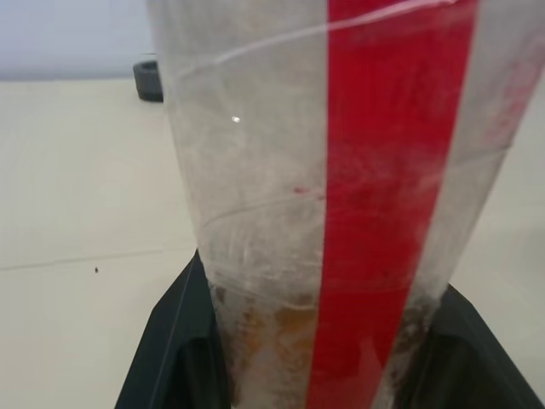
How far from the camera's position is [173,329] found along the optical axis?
61 millimetres

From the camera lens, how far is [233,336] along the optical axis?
6.2 cm

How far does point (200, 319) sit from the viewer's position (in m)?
0.062

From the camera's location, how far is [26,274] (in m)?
0.165

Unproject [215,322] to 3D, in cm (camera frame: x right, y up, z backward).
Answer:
(-1.0, -2.1, -6.0)

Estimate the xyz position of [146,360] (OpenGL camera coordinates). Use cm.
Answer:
(-2.2, -2.7, -5.8)

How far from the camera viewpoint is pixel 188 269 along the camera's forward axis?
76 millimetres

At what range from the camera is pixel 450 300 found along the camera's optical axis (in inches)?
2.77

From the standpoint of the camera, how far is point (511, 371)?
0.193 ft

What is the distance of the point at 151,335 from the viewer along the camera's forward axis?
62 mm

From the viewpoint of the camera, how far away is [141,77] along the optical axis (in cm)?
39.2
